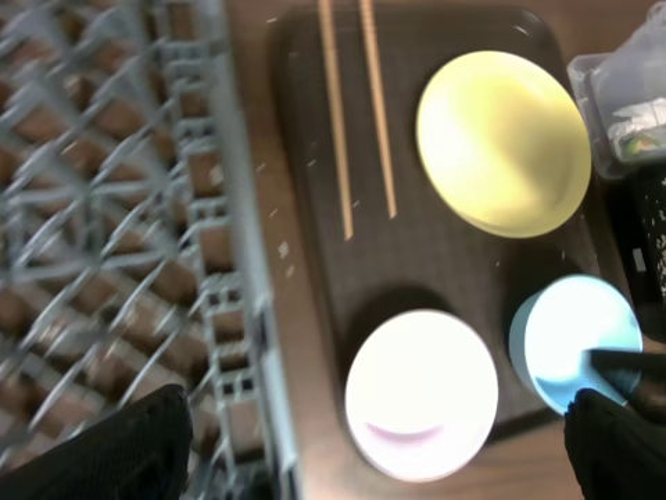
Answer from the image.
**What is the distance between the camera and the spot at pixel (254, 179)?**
381mm.

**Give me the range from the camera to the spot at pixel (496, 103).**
Roughly 432mm from the viewpoint.

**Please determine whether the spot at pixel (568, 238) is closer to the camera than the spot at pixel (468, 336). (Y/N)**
N

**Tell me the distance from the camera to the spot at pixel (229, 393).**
Its depth is about 345mm.

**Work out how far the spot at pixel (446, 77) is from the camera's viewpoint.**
413mm, roughly.

